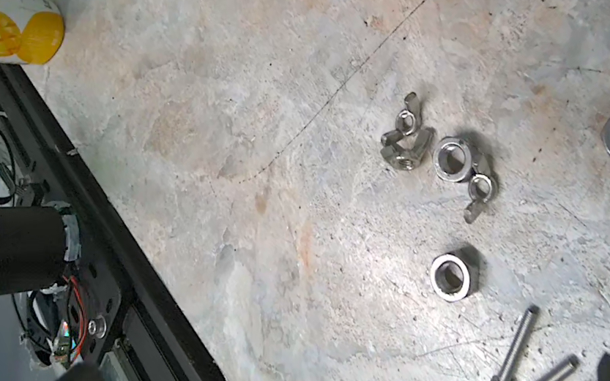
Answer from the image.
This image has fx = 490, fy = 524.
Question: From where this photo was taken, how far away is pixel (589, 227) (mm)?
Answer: 192

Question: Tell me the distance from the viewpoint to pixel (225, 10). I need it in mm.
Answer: 341

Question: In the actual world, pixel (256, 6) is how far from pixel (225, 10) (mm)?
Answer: 32

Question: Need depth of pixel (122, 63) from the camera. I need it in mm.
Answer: 427

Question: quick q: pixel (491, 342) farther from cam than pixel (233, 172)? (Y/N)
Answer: N.

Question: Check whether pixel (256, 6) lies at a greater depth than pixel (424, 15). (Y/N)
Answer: Y.

